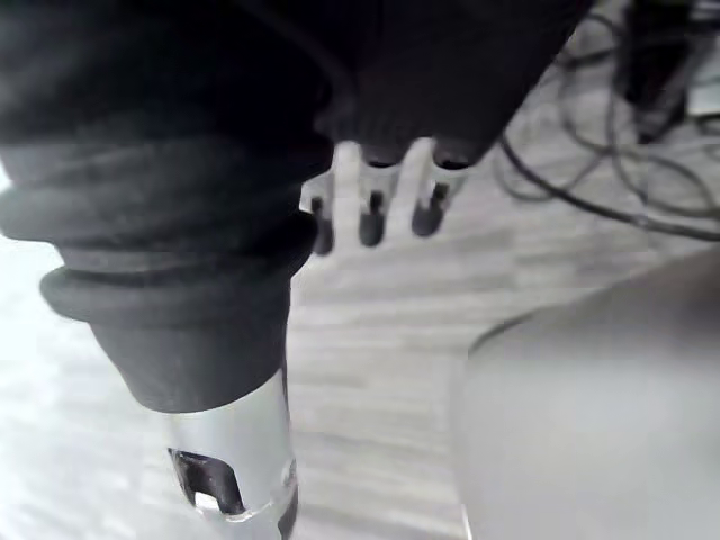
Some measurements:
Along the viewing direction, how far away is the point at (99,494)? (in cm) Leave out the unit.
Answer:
100.1
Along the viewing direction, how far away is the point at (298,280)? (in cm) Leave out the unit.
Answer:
75.7
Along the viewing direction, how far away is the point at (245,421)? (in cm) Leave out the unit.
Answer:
9.6
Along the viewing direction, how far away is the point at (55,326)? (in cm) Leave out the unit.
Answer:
130.3
